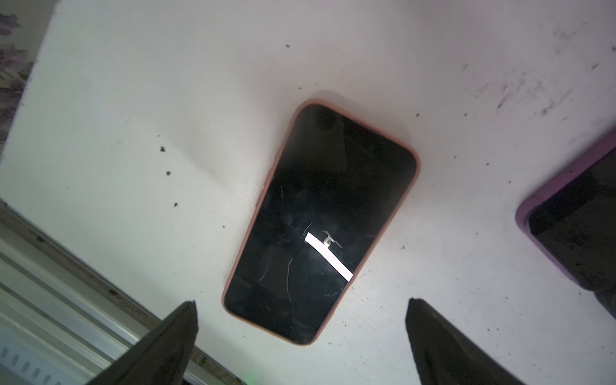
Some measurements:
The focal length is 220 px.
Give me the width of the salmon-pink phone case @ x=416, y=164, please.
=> 7.4 cm
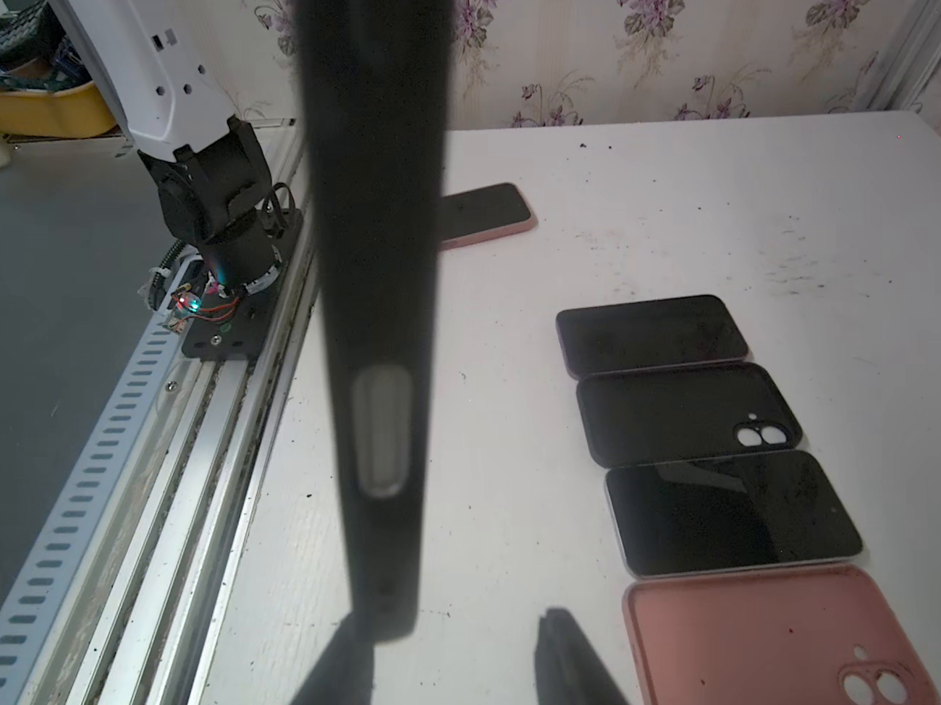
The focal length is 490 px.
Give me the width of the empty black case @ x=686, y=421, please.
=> 7.2 cm
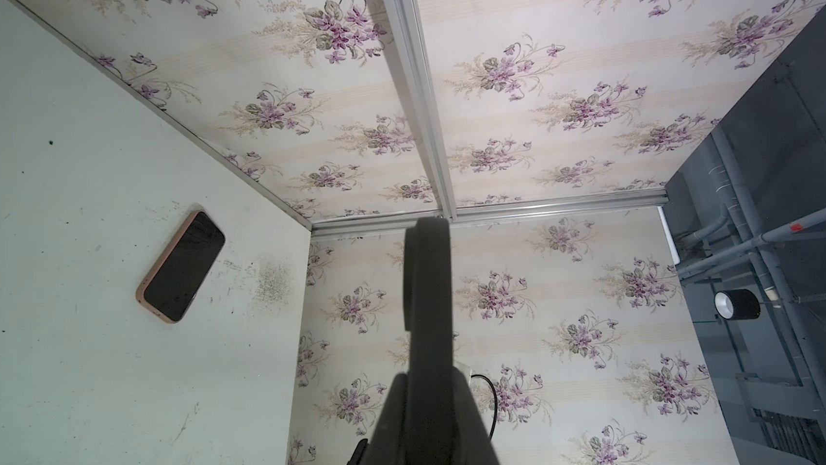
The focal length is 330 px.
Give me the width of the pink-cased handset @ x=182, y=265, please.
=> 7.2 cm
